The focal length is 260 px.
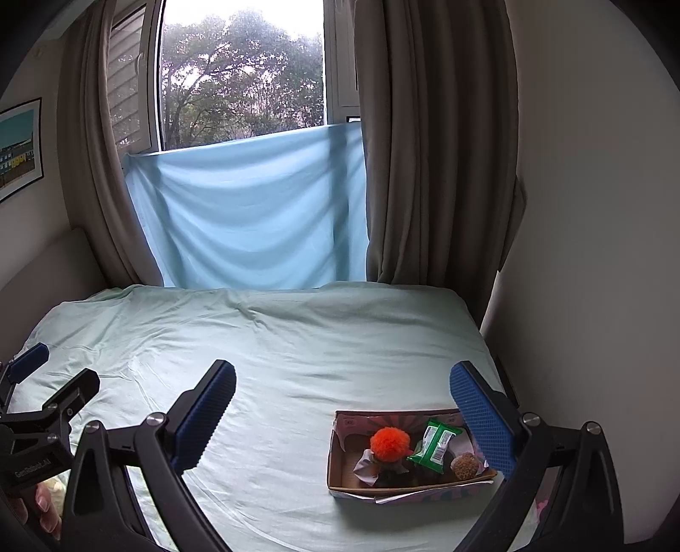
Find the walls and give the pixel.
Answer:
(595, 212)

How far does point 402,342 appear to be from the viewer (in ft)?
2.207

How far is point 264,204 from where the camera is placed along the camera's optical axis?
0.949m

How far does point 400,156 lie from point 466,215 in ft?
1.009

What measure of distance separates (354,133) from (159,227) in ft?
3.159

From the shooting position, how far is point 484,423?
0.079 meters

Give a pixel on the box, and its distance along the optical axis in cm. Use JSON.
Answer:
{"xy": [340, 463], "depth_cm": 40.4}

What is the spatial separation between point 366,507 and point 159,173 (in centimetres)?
134.3

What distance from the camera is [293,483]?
0.386 meters

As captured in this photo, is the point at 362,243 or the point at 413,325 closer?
the point at 413,325

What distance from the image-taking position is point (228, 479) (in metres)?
0.380

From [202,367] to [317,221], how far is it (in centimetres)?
65.8

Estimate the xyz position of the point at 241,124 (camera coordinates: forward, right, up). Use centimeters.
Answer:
(89.3, -42.3, 69.0)

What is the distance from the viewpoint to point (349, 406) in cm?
53.1

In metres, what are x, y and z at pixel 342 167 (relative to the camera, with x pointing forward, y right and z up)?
(0.874, 0.003, 0.433)

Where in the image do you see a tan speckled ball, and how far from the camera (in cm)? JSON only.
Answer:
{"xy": [464, 466], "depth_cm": 32.5}

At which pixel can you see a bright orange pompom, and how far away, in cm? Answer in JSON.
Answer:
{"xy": [389, 442], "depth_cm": 37.1}

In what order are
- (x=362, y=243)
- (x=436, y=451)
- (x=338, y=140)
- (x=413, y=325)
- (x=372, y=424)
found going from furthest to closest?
(x=362, y=243)
(x=338, y=140)
(x=413, y=325)
(x=372, y=424)
(x=436, y=451)

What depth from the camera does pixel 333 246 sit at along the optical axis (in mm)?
1034

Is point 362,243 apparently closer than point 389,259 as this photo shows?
No

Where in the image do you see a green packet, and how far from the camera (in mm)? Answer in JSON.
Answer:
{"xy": [436, 444], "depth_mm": 360}

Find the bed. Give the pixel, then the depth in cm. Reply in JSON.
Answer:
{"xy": [298, 340], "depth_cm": 70.3}

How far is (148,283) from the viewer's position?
1002 millimetres
